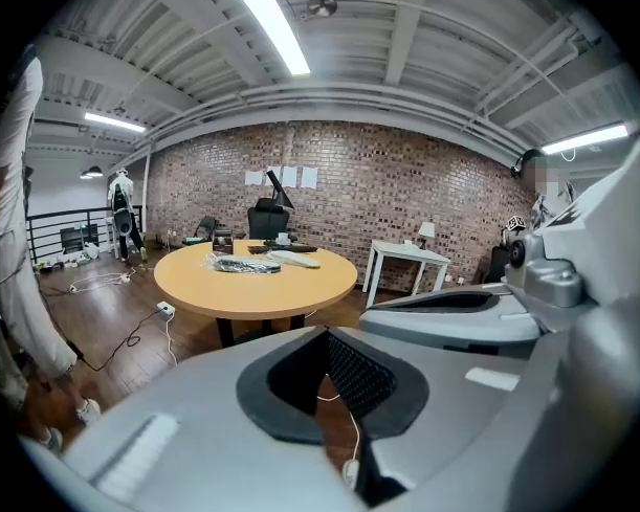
depth excess of the spot at pixel (193,232) over the spot at pixel (333,216) = 0.49 m
measured depth of the spot at pixel (271,153) = 2.05 m
the spot at pixel (251,223) camera depth = 1.82 m
distance from camera to the spot at pixel (454,249) = 1.91 m
the spot at pixel (429,271) camera distance = 2.04 m
the spot at pixel (309,226) depth (from camera) = 2.20 m
